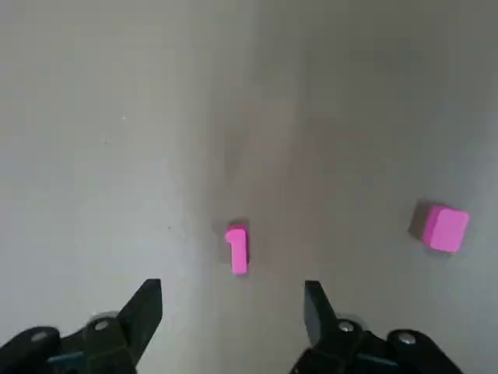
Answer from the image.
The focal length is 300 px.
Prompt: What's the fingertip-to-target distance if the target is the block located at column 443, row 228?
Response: 6.9 in

